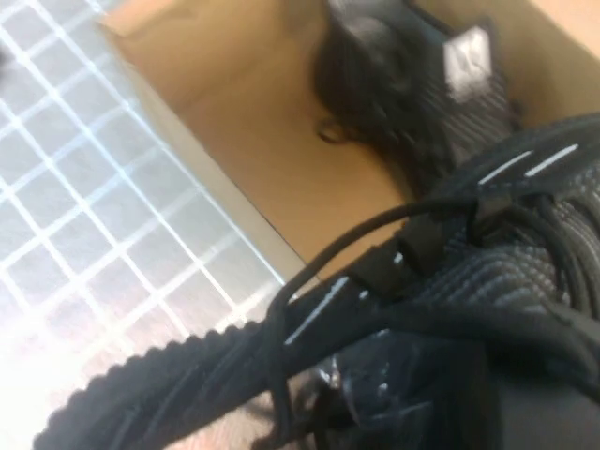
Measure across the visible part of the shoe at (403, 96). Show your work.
Actual size ≈ 16.3 cm
Opposite edges: (314, 77), (516, 121)
Apparent size = sqrt((516 - 314)^2 + (121 - 77)^2) = 207 px
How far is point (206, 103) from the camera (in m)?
0.46
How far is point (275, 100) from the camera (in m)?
0.46
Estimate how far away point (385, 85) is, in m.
0.38
